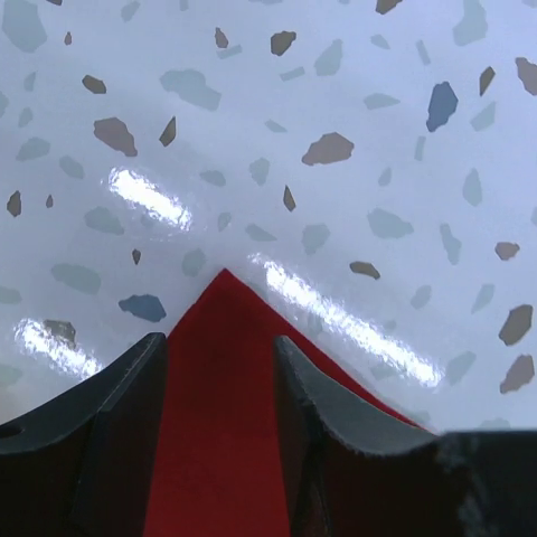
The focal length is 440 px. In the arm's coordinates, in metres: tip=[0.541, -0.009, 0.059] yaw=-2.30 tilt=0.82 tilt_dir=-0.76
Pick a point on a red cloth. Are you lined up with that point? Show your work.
Red cloth: at (218, 478)
Going straight down, the gripper lands at: (218, 327)
Gap right in the picture ≈ 0.001 m
Gap up in the picture ≈ -0.067 m
Picture right, in the arm's axes = (cos(yaw), sin(yaw)) = (cos(-2.30), sin(-2.30)) = (-0.666, -0.746)
Picture up, in the arm's axes = (-sin(yaw), cos(yaw)) = (0.746, -0.666)
Move = gap right × picture right + gap up × picture up = 0.001 × (-0.666, -0.746) + (-0.067) × (0.746, -0.666) = (-0.051, 0.044) m
New position = tip + move = (0.541, -0.009) + (-0.051, 0.044) = (0.490, 0.035) m
Length of the move = √((-0.051)² + 0.044²) = 0.067 m
Lined up (within 0.02 m)? 0.067 ≥ 0.02, so no
